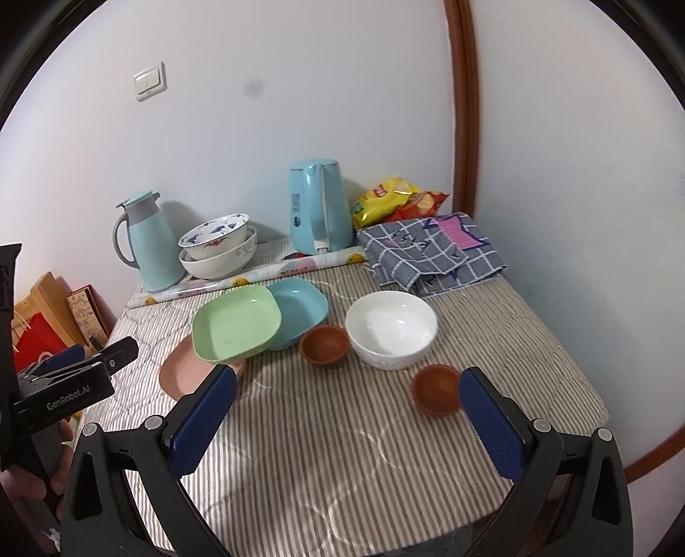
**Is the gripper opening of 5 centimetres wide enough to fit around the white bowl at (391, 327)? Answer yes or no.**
No.

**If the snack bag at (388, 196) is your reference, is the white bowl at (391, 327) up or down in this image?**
down

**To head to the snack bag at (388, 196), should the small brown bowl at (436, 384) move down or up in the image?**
up

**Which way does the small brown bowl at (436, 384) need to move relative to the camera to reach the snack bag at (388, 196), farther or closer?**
farther

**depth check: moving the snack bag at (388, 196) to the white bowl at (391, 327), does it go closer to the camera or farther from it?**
closer

